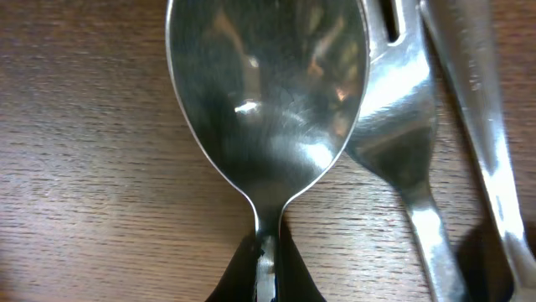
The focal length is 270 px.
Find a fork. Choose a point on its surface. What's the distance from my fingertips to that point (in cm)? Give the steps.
Where the fingertips would meet: pixel (264, 249), depth ≈ 9.5 cm
Fork: pixel (394, 137), depth ≈ 7.4 cm
Ahead = object depth − fingertip depth = 7.4 − 9.5 = -2.1 cm
Right of the fingertips ≈ 3.5 cm
Down from the fingertips ≈ -3.8 cm
Distance = √(ahead² + right² + down²) = √((-2.1)² + 3.5² + (-3.8)²) = 5.6 cm
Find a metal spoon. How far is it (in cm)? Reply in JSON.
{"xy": [269, 57], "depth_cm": 6.7}
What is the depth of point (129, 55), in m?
0.072
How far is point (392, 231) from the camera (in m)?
0.088
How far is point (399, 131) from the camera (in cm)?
7.3
